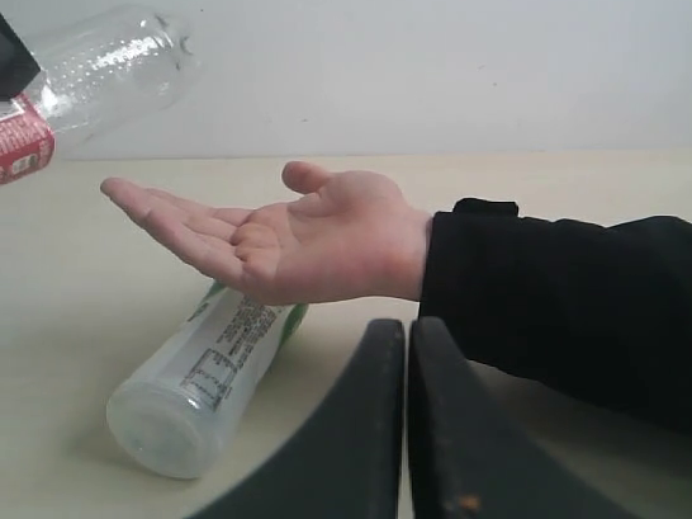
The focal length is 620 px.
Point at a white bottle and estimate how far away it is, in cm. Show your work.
Position in the image: (175, 414)
Edges: (166, 342), (248, 403)
Apparent span = √((248 - 166)² + (403 - 342)²) = 102 px
True span ≈ 5.5 cm
Distance = focal length × true span / apparent span = 620 × 5.5 / 102 = 33.4 cm
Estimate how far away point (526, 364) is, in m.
0.292
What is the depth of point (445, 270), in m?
0.295
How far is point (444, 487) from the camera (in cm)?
6.6
